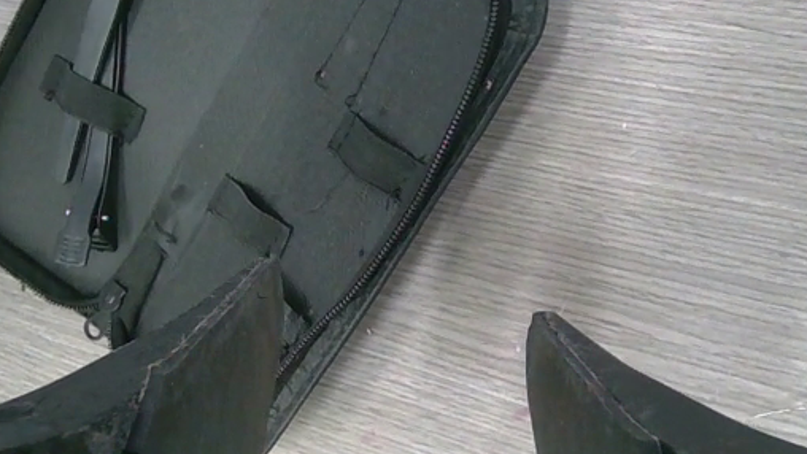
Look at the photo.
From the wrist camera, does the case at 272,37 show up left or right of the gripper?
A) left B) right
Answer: A
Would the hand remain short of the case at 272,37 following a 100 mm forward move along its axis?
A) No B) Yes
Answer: B
